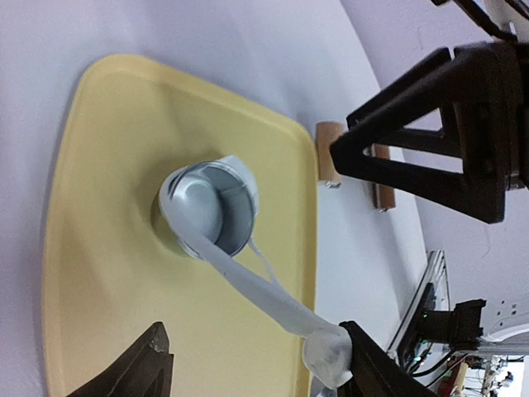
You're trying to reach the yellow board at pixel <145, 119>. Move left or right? Left.
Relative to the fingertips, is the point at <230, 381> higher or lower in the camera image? The point at <230, 381> is lower in the camera image.
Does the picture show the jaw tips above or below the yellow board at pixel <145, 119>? The jaw tips appear below the yellow board at pixel <145, 119> in the picture.
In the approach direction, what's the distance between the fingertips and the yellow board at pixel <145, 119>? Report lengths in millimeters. 122 mm along the approach axis.
